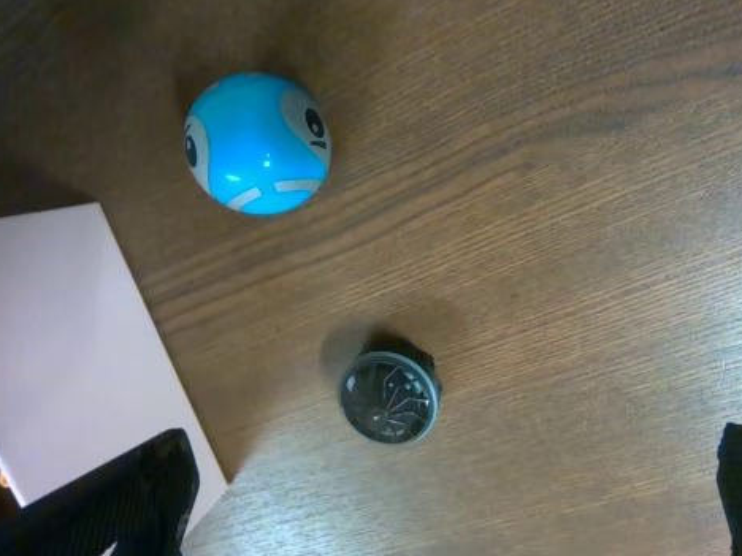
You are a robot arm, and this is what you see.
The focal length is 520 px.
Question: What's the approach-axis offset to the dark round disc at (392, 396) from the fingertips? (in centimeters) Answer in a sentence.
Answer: Looking down the gripper's axis, the fingertips are behind the dark round disc at (392, 396) by 13.6 cm.

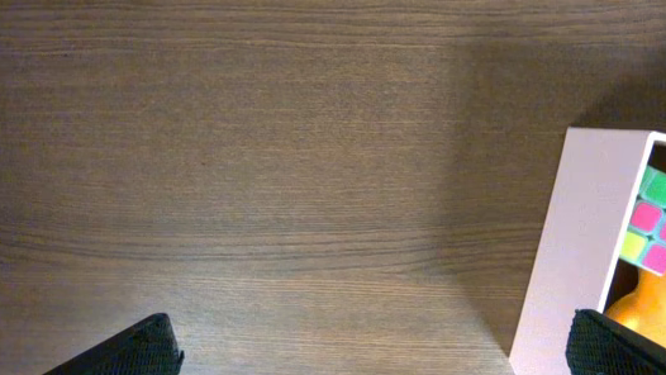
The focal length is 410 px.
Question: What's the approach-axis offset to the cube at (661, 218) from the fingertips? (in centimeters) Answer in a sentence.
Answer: Looking down the gripper's axis, the fingertips are behind the cube at (661, 218) by 14.1 cm.

